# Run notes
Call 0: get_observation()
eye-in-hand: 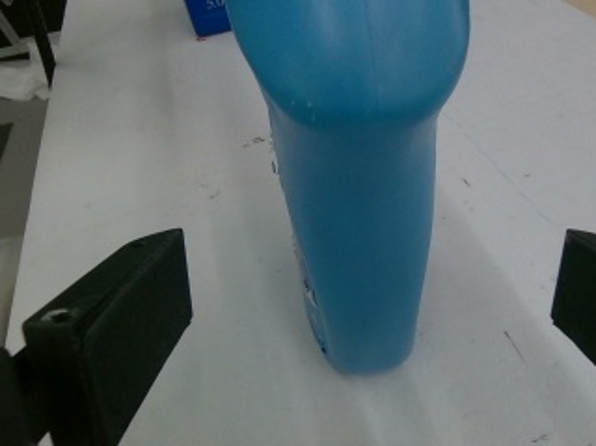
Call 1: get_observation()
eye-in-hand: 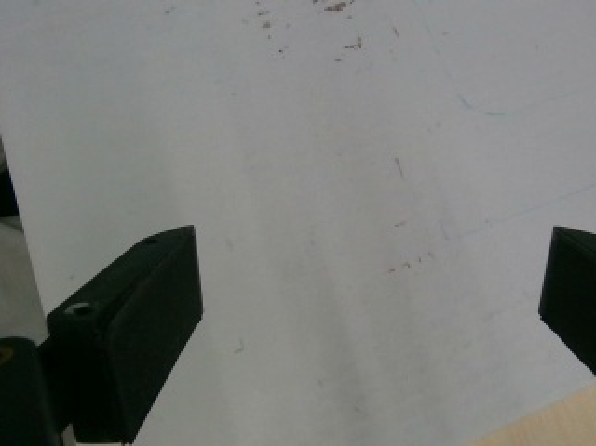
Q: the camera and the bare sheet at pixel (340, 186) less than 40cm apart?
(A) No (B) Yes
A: (B) Yes
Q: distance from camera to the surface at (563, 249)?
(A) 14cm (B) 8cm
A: (B) 8cm
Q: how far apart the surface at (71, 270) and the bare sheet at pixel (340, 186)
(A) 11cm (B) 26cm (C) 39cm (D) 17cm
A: (D) 17cm
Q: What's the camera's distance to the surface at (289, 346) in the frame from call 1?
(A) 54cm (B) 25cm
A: (B) 25cm
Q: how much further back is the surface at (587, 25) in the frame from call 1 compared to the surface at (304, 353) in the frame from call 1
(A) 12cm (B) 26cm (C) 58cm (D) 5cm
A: (D) 5cm
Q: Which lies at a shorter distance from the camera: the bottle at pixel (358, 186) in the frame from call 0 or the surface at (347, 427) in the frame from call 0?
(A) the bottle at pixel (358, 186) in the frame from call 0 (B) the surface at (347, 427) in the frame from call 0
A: (A) the bottle at pixel (358, 186) in the frame from call 0
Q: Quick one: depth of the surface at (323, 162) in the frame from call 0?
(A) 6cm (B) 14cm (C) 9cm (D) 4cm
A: (C) 9cm
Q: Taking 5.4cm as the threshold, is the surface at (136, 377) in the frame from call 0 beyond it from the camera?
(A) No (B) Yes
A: (B) Yes
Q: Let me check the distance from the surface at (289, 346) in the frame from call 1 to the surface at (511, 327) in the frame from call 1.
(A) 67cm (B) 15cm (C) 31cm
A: (B) 15cm
